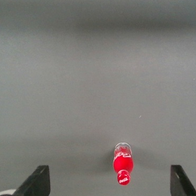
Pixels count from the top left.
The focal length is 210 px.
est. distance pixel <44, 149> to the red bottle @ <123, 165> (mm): 251
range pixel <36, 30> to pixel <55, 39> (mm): 59
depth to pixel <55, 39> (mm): 626
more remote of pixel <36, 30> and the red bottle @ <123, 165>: pixel <36, 30>
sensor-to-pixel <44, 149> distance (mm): 659
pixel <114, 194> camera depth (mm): 653
